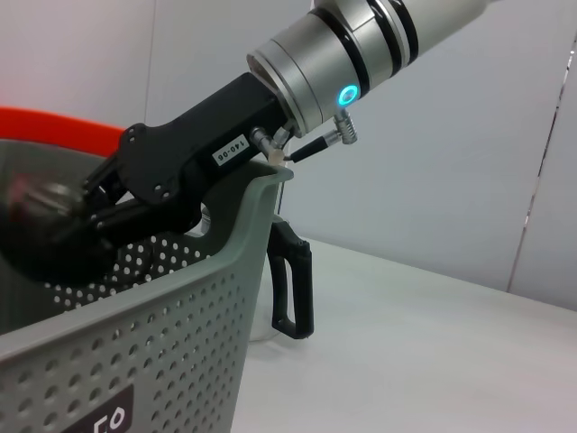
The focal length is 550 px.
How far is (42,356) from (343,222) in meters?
0.757

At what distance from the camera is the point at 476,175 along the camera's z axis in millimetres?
828

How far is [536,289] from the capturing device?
827mm

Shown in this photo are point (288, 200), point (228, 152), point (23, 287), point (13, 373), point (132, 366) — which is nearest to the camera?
point (13, 373)

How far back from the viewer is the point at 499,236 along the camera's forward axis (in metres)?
0.833

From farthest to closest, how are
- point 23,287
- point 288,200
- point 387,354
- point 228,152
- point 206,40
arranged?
point 288,200 > point 206,40 > point 387,354 > point 23,287 > point 228,152

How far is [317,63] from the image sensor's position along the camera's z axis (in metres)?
0.328

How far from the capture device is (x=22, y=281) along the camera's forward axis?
1.441 ft

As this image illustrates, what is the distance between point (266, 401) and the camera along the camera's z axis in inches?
16.96

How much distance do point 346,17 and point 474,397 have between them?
1.153 feet

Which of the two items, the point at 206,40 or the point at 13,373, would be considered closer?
the point at 13,373

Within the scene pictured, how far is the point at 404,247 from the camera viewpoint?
885 millimetres

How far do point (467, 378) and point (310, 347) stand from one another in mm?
151

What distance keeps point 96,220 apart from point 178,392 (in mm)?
131

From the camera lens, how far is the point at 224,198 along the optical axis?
36.9 centimetres

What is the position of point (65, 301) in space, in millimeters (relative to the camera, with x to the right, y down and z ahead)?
(-171, 64, 437)

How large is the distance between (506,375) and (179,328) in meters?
0.411

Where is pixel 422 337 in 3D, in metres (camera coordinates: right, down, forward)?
(0.152, 0.128, 0.600)

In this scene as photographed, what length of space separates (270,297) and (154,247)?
0.246 metres

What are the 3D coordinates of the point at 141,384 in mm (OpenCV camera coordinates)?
(-59, 69, 232)

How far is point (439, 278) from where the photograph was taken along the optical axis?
0.820 m

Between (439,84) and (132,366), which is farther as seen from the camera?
(439,84)

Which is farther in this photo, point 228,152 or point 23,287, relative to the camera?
point 23,287
